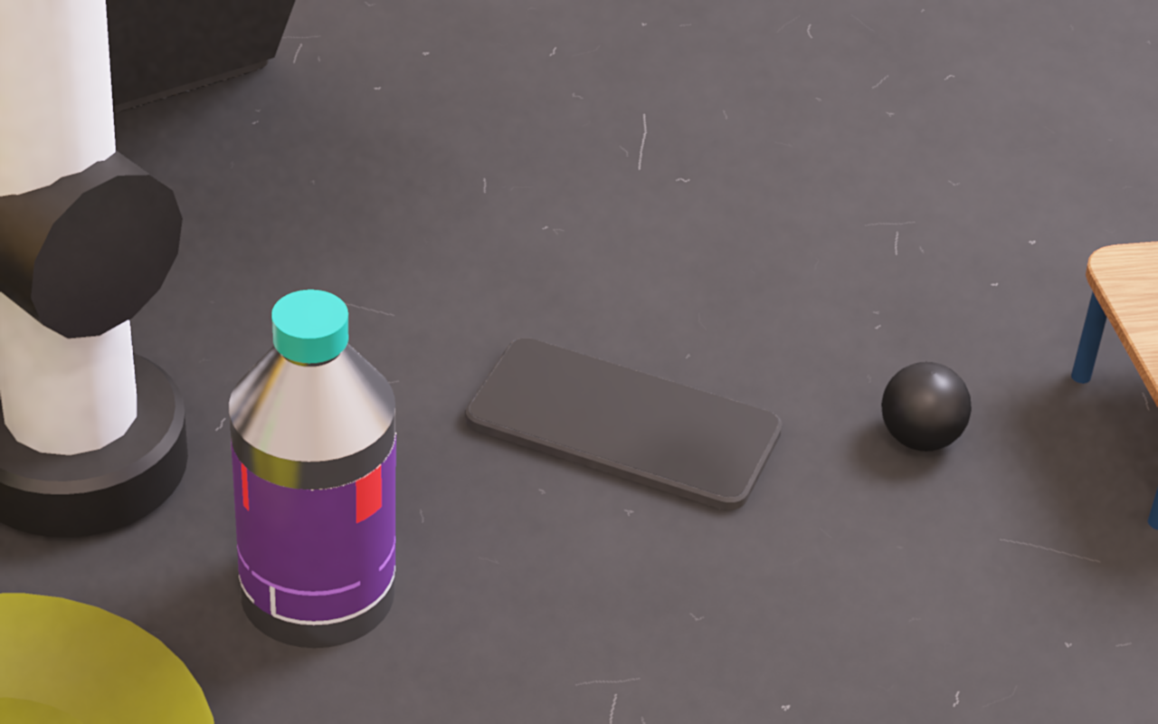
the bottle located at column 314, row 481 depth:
37.1 inches
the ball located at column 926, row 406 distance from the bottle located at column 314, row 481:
12.3 inches
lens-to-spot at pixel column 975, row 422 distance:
45.0 inches
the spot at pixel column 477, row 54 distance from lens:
53.7 inches
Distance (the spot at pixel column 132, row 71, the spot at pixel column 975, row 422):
19.3 inches
